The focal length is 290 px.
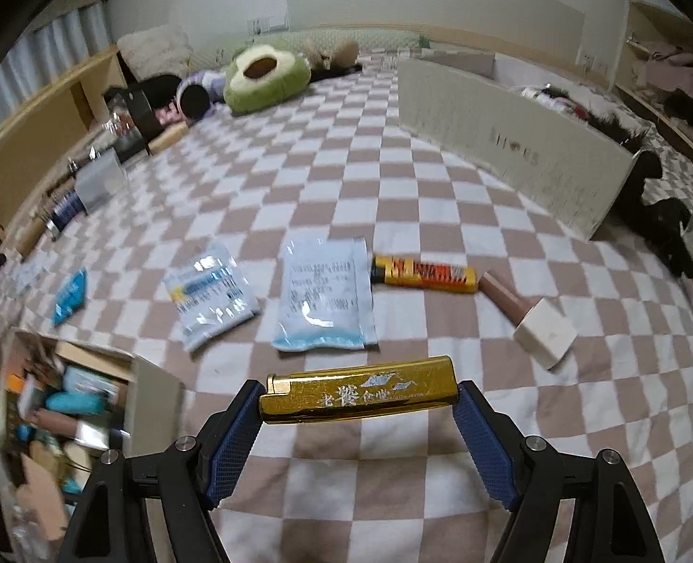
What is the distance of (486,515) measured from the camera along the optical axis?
0.359ft

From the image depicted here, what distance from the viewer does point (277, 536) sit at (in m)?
0.113

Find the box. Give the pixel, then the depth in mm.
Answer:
[157,396], 142 mm

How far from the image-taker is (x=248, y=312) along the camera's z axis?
0.205m

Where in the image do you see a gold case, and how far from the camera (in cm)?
(360,388), 10.3 cm

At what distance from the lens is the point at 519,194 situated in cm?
28.1

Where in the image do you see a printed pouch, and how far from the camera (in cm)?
[327,294], 20.6 cm

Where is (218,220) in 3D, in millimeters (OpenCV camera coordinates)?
(-135, -66, 282)

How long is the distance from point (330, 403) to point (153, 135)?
2.098 feet

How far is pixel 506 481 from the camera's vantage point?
2.16 inches

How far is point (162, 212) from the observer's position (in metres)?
0.312

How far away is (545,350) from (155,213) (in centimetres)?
43.6

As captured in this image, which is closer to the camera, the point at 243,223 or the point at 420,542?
the point at 420,542

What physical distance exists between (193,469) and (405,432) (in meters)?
0.123

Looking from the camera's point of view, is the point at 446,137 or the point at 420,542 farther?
the point at 446,137

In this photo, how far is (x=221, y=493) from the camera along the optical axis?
0.061 m

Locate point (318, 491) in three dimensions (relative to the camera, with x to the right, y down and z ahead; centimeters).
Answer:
(-1.7, 11.6, 13.1)

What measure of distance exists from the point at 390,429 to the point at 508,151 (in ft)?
0.993

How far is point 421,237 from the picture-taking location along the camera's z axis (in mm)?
243

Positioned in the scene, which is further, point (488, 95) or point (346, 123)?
point (346, 123)
